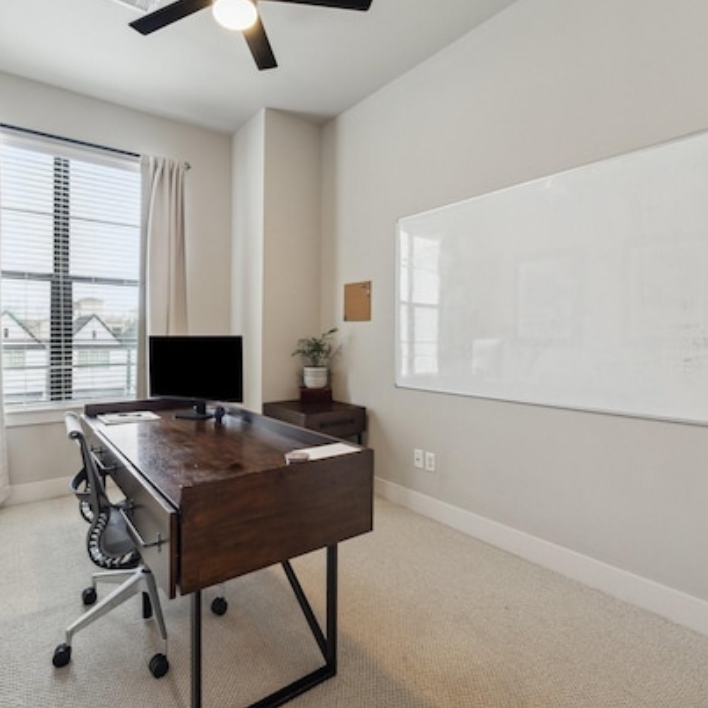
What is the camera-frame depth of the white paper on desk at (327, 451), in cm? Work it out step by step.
Opposite edges: (285, 459), (359, 446)
Actual span parallel to the image plane ~ 25.7 cm
Span in pixels = sqrt((359 - 285)**2 + (459 - 446)**2) = 75 px
Focal length ~ 450 px
Distance from the camera = focal length * actual span / span in pixels = 450 * 25.7 / 75 = 154.2 cm
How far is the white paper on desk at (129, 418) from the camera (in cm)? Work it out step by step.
Opposite edges: (98, 419), (160, 416)
Actual span parallel to the image plane ~ 33.5 cm
Span in pixels = sqrt((160 - 98)**2 + (419 - 416)**2) = 62 px
Distance from the camera = focal length * actual span / span in pixels = 450 * 33.5 / 62 = 243.1 cm
